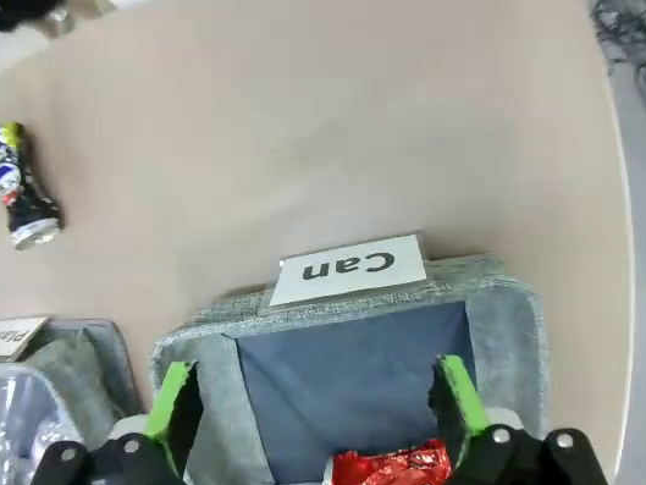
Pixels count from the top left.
Question: what is distance of the surface at (594, 115) to the camera
(in metres)
Answer: 0.319 m

Question: What's the range from the camera to the surface at (386, 463), in metres?
Answer: 0.337 m

Question: Give the depth of the surface at (76, 111) relative to the camera. (in metres)
Answer: 0.385 m

Question: Need to know the nearer one: the surface at (301, 310) or the surface at (50, 222).
Answer: the surface at (301, 310)

Question: What distance separates the surface at (583, 295) from the camera, in metres?
Answer: 0.336 m

Question: From this vantage point, how far off is the surface at (368, 226), in metres?
Answer: 0.358 m

